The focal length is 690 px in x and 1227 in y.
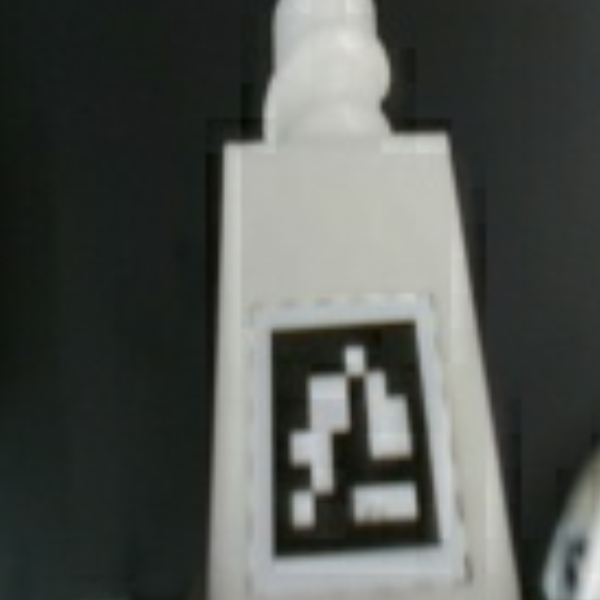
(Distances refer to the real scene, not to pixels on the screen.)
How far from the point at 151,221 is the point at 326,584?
13.7 cm

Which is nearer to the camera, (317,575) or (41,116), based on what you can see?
(317,575)

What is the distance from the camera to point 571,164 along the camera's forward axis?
19.6 cm

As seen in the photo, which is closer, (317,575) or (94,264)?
(317,575)

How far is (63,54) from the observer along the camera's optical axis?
21.3cm

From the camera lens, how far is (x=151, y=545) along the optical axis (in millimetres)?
192

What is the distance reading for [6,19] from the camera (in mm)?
216

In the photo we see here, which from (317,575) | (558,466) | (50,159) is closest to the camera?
(317,575)

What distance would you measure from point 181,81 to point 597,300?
125 mm

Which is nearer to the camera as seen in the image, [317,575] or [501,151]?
[317,575]

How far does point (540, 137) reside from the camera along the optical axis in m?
0.198

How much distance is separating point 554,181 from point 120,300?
0.413 ft

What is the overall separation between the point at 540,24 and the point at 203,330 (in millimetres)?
111

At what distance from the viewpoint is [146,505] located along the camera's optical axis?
0.193 metres

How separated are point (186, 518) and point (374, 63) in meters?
0.108

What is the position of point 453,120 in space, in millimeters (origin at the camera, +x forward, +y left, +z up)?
(201, -45, 30)

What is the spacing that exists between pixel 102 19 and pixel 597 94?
0.148m

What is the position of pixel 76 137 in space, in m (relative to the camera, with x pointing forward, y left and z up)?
(0.209, 0.067, 0.027)

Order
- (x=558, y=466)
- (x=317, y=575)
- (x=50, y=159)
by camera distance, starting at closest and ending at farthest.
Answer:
(x=317, y=575)
(x=558, y=466)
(x=50, y=159)

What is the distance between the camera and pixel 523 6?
20.4 cm

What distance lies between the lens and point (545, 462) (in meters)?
0.186

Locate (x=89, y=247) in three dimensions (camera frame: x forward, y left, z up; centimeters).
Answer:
(20.4, 6.1, 0.9)

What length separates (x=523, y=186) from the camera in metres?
0.196
